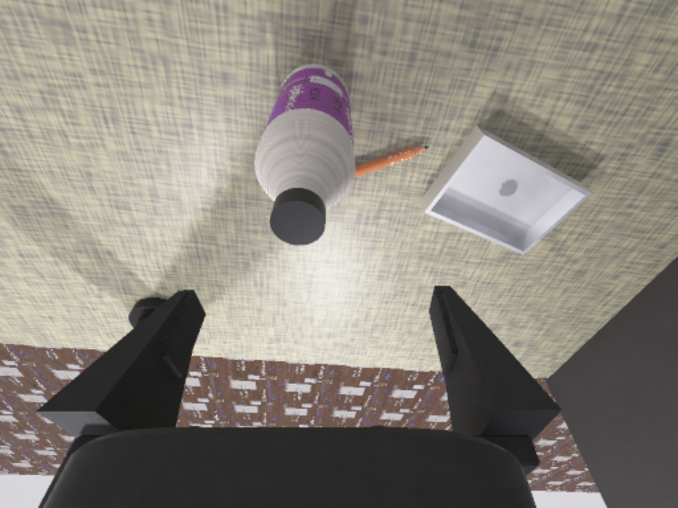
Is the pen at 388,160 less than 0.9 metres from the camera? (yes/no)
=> yes
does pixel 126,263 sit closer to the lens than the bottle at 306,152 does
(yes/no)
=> no
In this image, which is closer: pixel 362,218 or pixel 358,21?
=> pixel 358,21
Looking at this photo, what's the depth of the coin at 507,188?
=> approx. 0.394 metres
